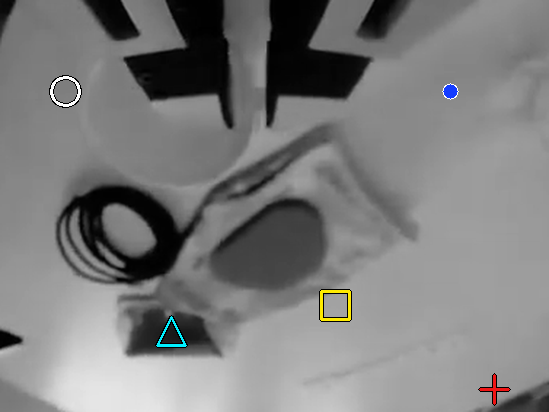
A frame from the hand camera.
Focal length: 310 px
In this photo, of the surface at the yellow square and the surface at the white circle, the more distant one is the surface at the yellow square.
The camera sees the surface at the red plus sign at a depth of 49cm.
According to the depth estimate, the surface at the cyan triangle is 32cm from the camera.
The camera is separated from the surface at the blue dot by 17cm.
